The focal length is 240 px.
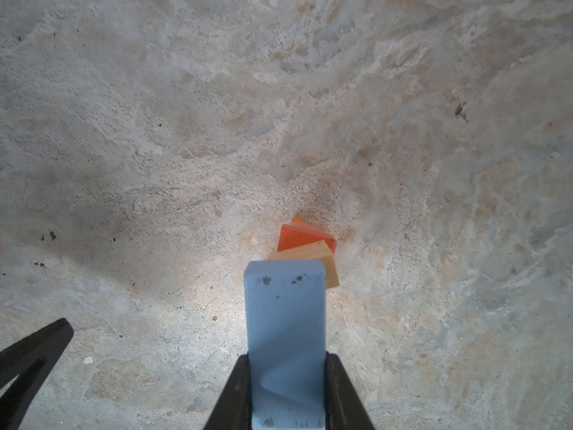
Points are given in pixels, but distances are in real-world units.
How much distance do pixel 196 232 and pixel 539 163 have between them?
0.26 meters

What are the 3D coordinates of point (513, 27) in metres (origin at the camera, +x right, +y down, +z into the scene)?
(0.154, -0.118, 0.171)

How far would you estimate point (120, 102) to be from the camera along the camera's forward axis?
0.601 feet

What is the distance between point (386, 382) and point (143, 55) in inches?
11.98

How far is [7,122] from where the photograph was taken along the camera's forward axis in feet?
0.61

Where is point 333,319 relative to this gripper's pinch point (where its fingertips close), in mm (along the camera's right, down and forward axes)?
(39, 24, 102)

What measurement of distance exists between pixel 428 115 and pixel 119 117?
0.738ft

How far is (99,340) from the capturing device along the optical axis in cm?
20.0

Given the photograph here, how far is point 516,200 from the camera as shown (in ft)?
0.59

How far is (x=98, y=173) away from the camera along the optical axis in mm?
188

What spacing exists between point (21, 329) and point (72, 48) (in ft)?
0.71

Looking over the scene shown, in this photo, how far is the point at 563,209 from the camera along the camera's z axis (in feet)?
0.59

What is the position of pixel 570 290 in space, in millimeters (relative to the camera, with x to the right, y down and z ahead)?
(225, 56, 185)

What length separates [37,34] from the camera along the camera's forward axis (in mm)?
181

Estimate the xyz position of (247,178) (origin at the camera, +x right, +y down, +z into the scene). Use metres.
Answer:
(-0.030, -0.024, 0.185)

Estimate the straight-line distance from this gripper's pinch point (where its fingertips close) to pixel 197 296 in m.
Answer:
0.13

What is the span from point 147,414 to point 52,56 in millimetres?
277

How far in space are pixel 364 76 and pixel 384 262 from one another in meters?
0.13

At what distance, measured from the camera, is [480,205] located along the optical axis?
0.596ft

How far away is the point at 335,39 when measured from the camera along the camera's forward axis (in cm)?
17.5

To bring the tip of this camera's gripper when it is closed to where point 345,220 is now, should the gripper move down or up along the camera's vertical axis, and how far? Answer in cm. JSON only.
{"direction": "up", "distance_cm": 5.1}

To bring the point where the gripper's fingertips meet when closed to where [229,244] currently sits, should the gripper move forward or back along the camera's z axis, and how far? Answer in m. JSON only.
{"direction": "forward", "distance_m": 0.100}
